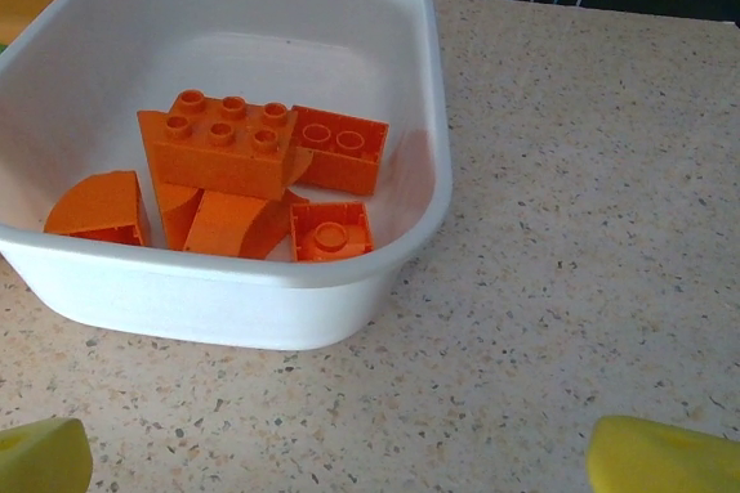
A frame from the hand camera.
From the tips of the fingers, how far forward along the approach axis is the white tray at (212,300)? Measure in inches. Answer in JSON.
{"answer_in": 2.2}
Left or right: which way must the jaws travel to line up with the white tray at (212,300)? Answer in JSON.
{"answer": "left"}
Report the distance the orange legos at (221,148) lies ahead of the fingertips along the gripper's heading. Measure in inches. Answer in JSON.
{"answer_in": 4.4}
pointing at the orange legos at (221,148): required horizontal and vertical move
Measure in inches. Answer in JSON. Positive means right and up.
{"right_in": -1.6, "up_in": 1.1}
